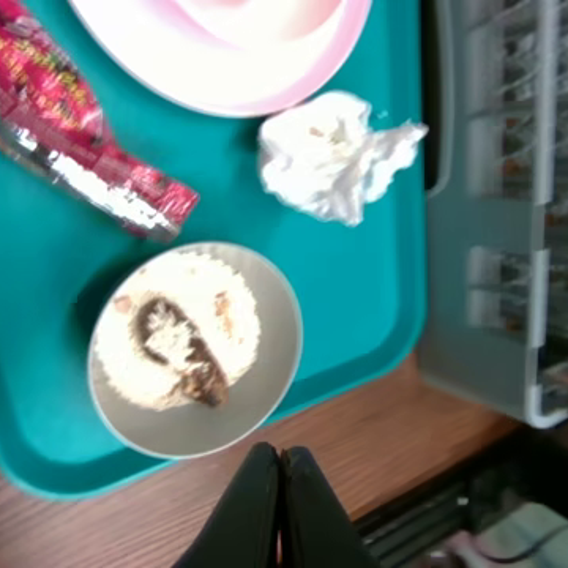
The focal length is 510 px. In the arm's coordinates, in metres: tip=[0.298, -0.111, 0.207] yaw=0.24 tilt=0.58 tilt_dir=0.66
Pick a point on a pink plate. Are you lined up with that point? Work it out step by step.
Pink plate: pixel (221, 79)
Spot straight below the gripper: (75, 269)
Gap right in the picture ≈ 0.080 m
Gap up in the picture ≈ 0.100 m
Picture right, in the arm's axes = (cos(yaw), sin(yaw)) = (cos(0.24), sin(0.24)) = (0.971, 0.238)
Picture up, in the arm's axes = (-sin(yaw), cos(yaw)) = (-0.238, 0.971)
Move = gap right × picture right + gap up × picture up = 0.080 × (0.971, 0.238) + 0.100 × (-0.238, 0.971) = (0.054, 0.116) m
Target = tip + move = (0.298, -0.111) + (0.054, 0.116) = (0.352, 0.005) m
Distance to move = √(0.054² + 0.116²) = 0.128 m
Lined up (within 0.02 m)? 0.128 ≥ 0.02, so no
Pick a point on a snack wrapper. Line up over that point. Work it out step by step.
Snack wrapper: pixel (18, 92)
Spot straight below the gripper: (75, 269)
Gap right in the picture ≈ -0.021 m
Gap up in the picture ≈ 0.086 m
Picture right, in the arm's axes = (cos(yaw), sin(yaw)) = (cos(0.24), sin(0.24)) = (0.971, 0.238)
Picture up, in the arm's axes = (-sin(yaw), cos(yaw)) = (-0.238, 0.971)
Move = gap right × picture right + gap up × picture up = -0.021 × (0.971, 0.238) + 0.086 × (-0.238, 0.971) = (-0.041, 0.079) m
Target = tip + move = (0.298, -0.111) + (-0.041, 0.079) = (0.257, -0.032) m
Distance to move = √((-0.041)² + 0.079²) = 0.089 m
Lined up already (within 0.02 m)? 0.089 ≥ 0.02, so no
